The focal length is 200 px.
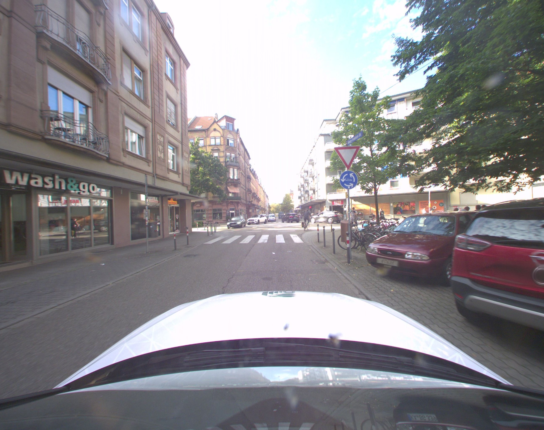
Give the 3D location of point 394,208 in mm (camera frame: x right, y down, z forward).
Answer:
(17216, -812, 29590)

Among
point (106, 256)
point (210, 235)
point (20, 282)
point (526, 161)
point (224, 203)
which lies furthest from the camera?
point (224, 203)

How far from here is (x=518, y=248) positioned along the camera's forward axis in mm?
2007

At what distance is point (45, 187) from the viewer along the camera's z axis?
6503 millimetres

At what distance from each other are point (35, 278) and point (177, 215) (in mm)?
12354

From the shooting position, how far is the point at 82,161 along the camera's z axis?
851 centimetres

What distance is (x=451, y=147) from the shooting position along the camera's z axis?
5.76m

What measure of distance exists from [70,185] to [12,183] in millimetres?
1596

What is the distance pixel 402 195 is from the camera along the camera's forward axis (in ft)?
95.6

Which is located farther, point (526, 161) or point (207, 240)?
point (207, 240)

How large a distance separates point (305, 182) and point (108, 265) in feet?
154

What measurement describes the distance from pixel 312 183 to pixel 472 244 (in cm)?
4276

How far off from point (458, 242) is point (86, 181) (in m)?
11.9

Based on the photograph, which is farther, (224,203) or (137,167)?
(224,203)

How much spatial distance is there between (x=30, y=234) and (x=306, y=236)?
12945 millimetres

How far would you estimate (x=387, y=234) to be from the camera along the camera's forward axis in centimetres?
534

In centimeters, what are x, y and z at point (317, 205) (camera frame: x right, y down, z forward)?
(869, -164, 4267)

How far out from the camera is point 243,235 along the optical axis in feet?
48.8

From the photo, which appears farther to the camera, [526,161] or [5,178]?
[526,161]

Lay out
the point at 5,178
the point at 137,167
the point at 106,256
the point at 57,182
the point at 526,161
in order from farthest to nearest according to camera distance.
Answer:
the point at 137,167 > the point at 106,256 > the point at 57,182 > the point at 526,161 > the point at 5,178

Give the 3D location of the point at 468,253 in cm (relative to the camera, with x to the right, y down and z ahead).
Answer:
(227, 46, 239)

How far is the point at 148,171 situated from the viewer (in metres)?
12.7

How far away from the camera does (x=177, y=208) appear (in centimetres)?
1732
